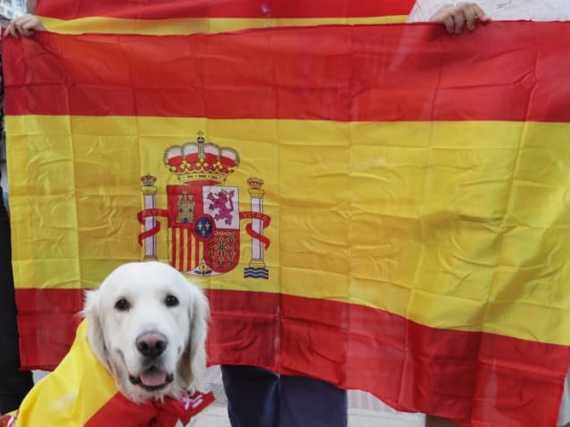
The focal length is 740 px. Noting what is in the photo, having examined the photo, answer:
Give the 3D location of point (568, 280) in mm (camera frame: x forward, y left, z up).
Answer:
(2522, -849, -218)

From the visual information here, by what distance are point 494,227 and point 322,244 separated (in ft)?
2.00

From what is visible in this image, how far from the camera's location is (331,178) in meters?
2.88

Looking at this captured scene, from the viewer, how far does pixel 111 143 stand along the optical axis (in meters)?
2.91

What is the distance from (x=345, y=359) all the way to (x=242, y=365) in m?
0.43

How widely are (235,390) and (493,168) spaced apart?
52.4 inches

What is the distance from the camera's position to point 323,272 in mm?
2875

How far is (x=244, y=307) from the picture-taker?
9.53ft

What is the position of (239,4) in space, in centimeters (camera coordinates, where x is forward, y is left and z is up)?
(298, 19, 80)

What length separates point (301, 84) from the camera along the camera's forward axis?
2.90 m

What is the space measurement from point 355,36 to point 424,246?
796 mm

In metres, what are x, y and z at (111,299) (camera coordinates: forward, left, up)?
(2.02, 0.48, -0.24)

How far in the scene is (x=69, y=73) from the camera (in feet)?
9.47

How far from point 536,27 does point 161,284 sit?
1.46 metres

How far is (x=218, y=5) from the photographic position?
9.79 feet

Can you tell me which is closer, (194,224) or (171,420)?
(171,420)

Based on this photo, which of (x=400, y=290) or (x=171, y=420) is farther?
(x=400, y=290)

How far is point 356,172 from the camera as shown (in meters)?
2.84

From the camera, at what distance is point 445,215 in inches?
104

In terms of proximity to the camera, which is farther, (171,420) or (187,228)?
(187,228)

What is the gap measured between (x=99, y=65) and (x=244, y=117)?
61 cm
